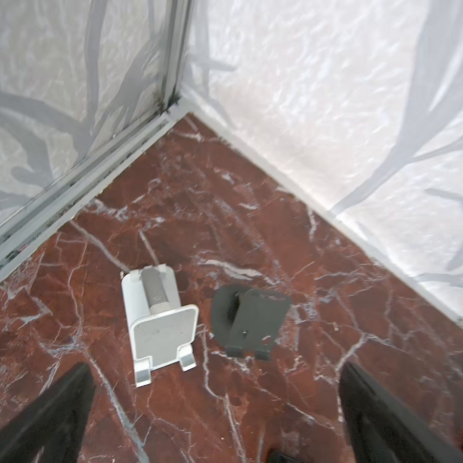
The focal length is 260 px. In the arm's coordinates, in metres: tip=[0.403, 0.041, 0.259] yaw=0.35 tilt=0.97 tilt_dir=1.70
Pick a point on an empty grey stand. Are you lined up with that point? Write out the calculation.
Empty grey stand: pixel (250, 318)
Spot straight below the gripper: (151, 376)
Error right in the image ≈ 0.100 m
Error up in the image ≈ 0.054 m
Image right, in the arm's axes = (cos(yaw), sin(yaw)) = (cos(0.35), sin(0.35)) = (0.939, 0.343)
Image up, in the arm's axes = (-sin(yaw), cos(yaw)) = (-0.343, 0.939)
Move = error right × image right + error up × image up = 0.100 × (0.939, 0.343) + 0.054 × (-0.343, 0.939) = (0.075, 0.085) m
Goal = tip + move = (0.403, 0.041) + (0.075, 0.085) = (0.478, 0.126) m
Distance to move = √(0.075² + 0.085²) = 0.113 m
Lined up (within 0.02 m)? 0.113 ≥ 0.02, so no
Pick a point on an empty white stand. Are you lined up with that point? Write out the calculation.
Empty white stand: pixel (162, 324)
Spot straight below the gripper: (151, 376)
Error right in the image ≈ 0.000 m
Error up in the image ≈ 0.041 m
Image right, in the arm's axes = (cos(yaw), sin(yaw)) = (cos(0.35), sin(0.35)) = (0.939, 0.343)
Image up, in the arm's axes = (-sin(yaw), cos(yaw)) = (-0.343, 0.939)
Move = error right × image right + error up × image up = 0.000 × (0.939, 0.343) + 0.041 × (-0.343, 0.939) = (-0.014, 0.038) m
Goal = tip + move = (0.403, 0.041) + (-0.014, 0.038) = (0.389, 0.079) m
Distance to move = √((-0.014)² + 0.038²) = 0.040 m
Lined up (within 0.02 m)? 0.040 ≥ 0.02, so no
